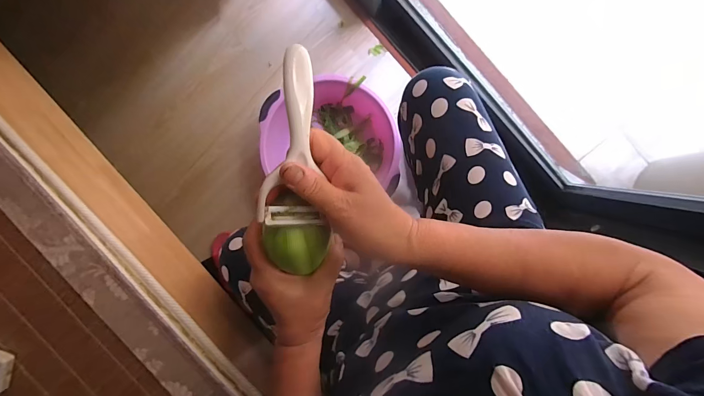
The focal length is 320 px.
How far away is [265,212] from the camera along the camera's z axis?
25.7 cm

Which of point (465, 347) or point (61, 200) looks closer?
point (465, 347)

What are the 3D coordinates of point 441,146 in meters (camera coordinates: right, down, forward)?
(0.123, -0.071, 0.442)

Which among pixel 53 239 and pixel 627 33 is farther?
pixel 627 33

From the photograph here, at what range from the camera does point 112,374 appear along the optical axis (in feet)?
1.50

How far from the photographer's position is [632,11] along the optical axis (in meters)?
1.05

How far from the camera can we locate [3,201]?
0.45 meters

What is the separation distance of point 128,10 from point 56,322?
2.846ft

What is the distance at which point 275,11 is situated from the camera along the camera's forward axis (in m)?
0.87

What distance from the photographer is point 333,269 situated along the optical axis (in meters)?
0.33

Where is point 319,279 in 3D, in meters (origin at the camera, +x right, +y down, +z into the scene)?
(-0.033, 0.082, 0.324)

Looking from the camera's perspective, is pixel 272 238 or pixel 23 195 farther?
pixel 23 195

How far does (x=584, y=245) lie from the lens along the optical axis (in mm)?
268

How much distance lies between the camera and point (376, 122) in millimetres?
821

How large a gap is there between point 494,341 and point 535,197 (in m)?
0.70

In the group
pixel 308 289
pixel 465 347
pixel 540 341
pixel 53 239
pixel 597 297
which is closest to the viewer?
pixel 540 341

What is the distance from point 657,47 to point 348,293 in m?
1.25

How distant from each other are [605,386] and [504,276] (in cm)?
9.6

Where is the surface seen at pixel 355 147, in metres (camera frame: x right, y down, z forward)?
(0.009, -0.134, 0.848)

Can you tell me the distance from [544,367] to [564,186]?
2.206ft

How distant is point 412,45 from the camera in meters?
0.80

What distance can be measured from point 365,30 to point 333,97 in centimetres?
19.2

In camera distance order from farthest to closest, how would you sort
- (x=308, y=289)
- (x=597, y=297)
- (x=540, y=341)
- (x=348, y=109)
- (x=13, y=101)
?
1. (x=348, y=109)
2. (x=13, y=101)
3. (x=308, y=289)
4. (x=597, y=297)
5. (x=540, y=341)
